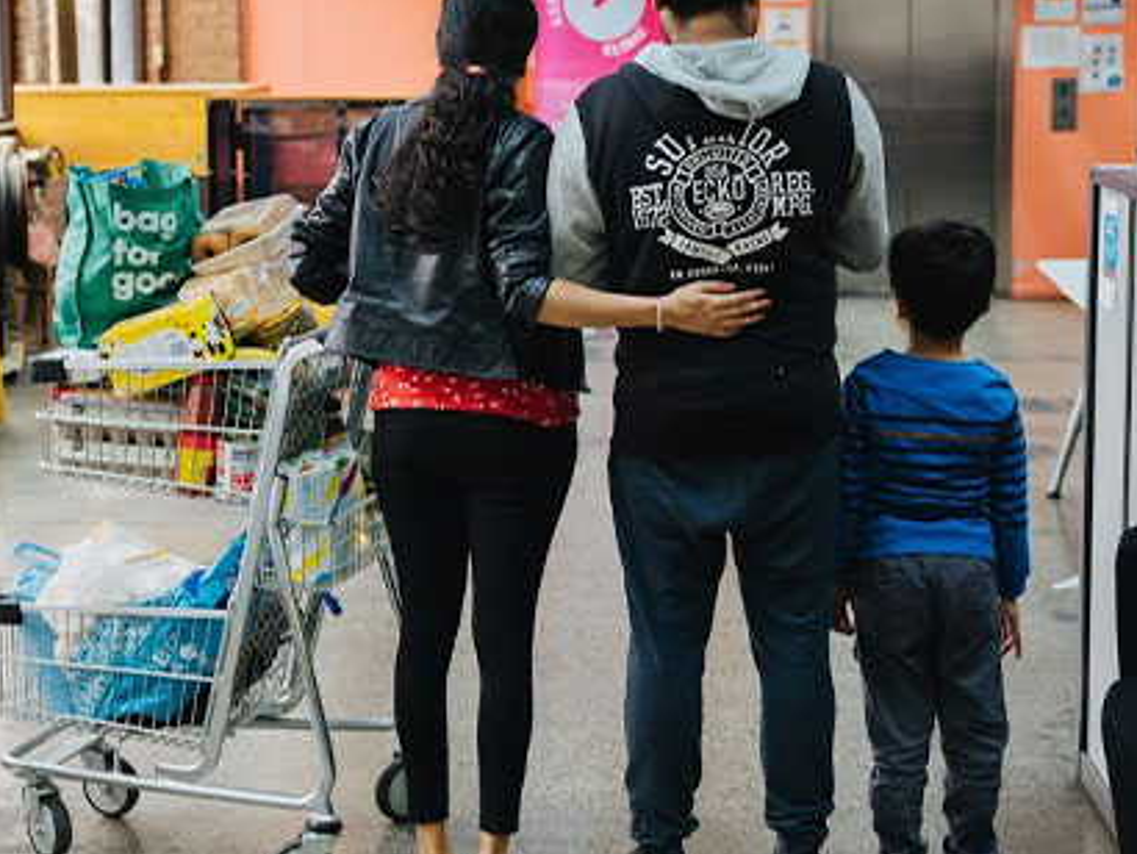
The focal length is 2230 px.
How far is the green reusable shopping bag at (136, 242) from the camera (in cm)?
396.1
